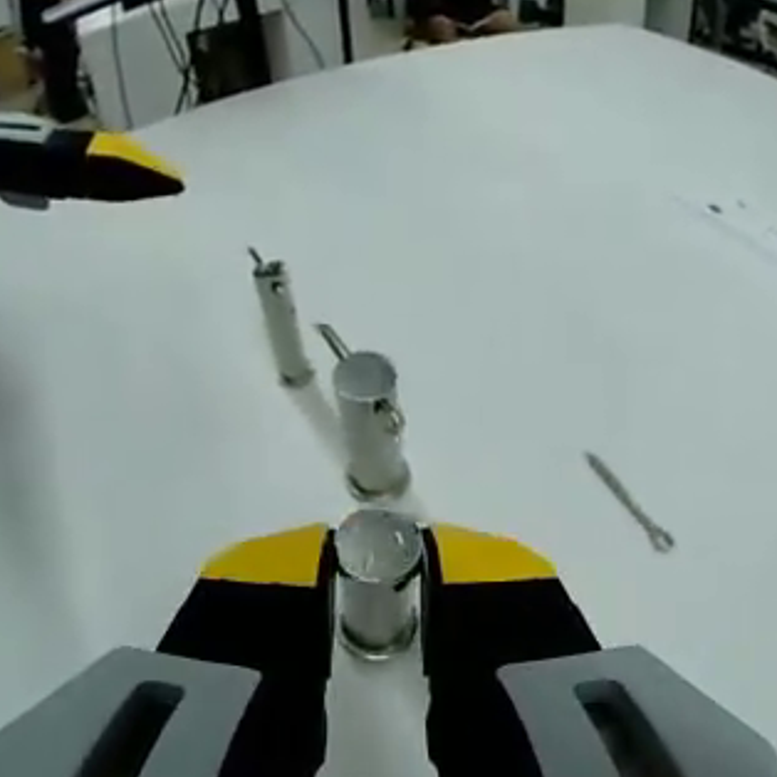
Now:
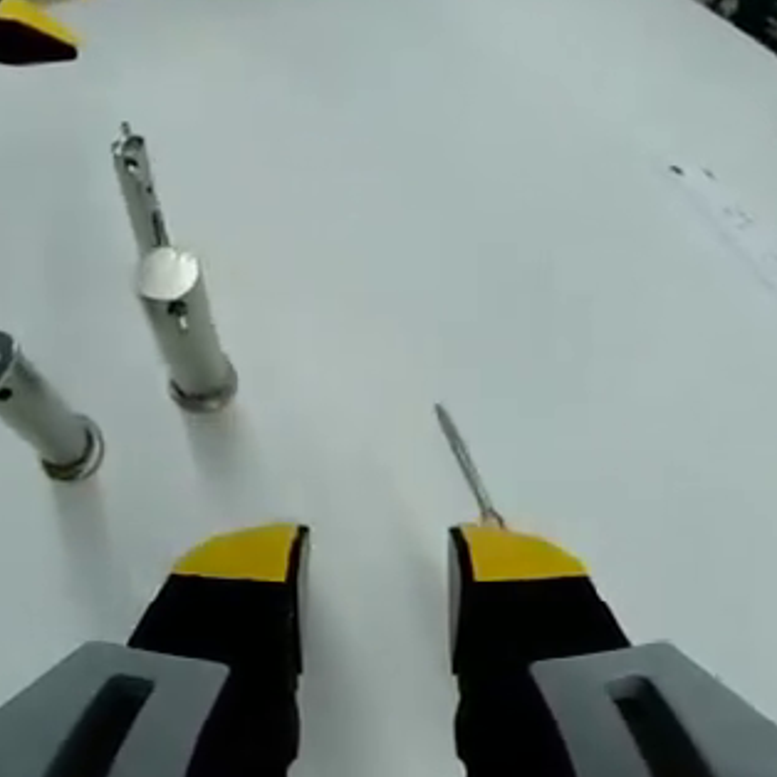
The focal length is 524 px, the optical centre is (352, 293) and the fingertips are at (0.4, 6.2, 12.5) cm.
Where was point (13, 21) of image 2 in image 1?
[111, 156]
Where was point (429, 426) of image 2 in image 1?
[584, 475]
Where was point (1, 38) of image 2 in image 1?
[99, 174]
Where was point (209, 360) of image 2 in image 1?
[384, 455]
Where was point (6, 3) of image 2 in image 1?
[99, 140]
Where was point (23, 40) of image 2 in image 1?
[123, 176]
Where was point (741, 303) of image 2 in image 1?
out of view
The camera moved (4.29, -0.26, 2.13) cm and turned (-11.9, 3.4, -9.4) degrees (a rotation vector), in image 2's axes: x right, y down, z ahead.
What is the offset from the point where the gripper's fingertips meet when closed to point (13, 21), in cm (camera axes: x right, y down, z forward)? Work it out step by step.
Match in image 1: (111, 156)
Lens distortion: too large to triangulate
Estimated depth ≈ 16.7 cm
Right of the camera ≈ -14.6 cm
Down from the camera ≈ -11.7 cm
From the fingertips = (right, down, depth) - fingertips = (-14.6, -11.7, 16.7) - (0.4, 6.2, 12.5) = (-15.0, -17.9, 4.2) cm
Between the fingers? no
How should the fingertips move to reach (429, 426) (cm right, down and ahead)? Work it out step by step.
Match in image 1: (584, 475)
Lens distortion: too large to triangulate
Estimated depth ≈ 18.5 cm
Right of the camera ≈ 2.8 cm
Down from the camera ≈ 4.9 cm
From the fingertips = (right, down, depth) - fingertips = (2.8, 4.9, 18.5) - (0.4, 6.2, 12.5) = (2.4, -1.3, 6.0) cm
Between the fingers? no
